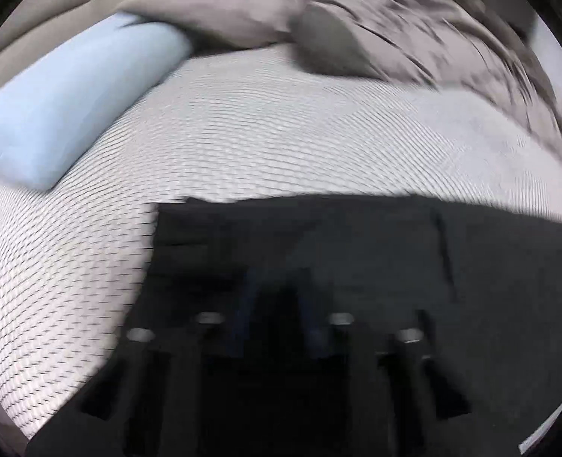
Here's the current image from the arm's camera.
Query: Report the depth value at pixel <231, 73>. In centimeters, please. No need to be exact. Return JSON.
Result: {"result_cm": 40}
Query: Report the depth value at pixel <108, 266>. In centimeters, please. No need to be exact. Return JSON.
Result: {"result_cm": 18}
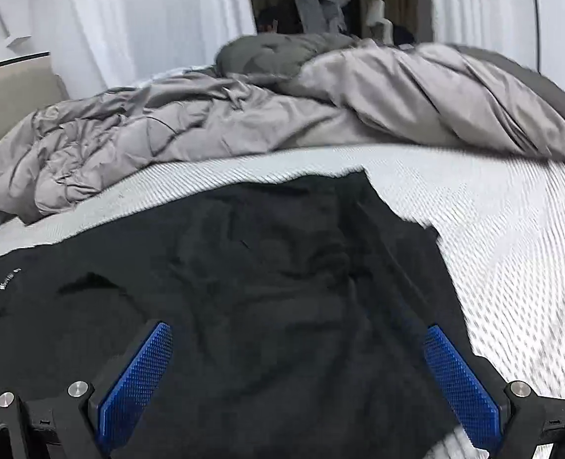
Query: Report the depth value at pixel <399, 315>. In centimeters, please. No need to be exact. Return JSON.
Result: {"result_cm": 19}
Query: Report the depth value at the bed seen at <557, 245>. In centimeters, please. No need to be exact. Return JSON.
Result: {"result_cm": 24}
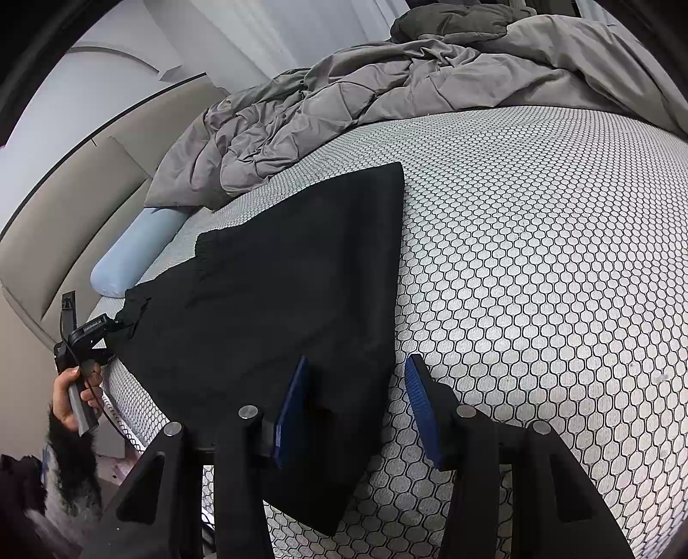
Query: Report the depth value at the comforter seen at <344, 107>. In centimeters, please. No need to be exact. Return JSON.
Result: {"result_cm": 54}
Query: Report the depth value at the pillow seen at <133, 254>. In centimeters, please. No need to be exact. Return JSON.
Result: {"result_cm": 67}
